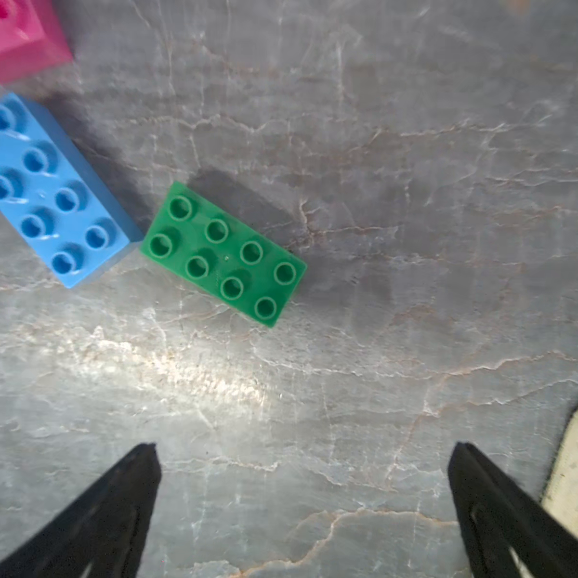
Prompt: Is the pixel column number of the lego at (x=24, y=161) lower than that of the image's centre column?
Response: Yes

Prompt: If the pink brick at (x=5, y=37) were pushed sideways toward the image's nearest edge, would it go left or right?
Response: Left

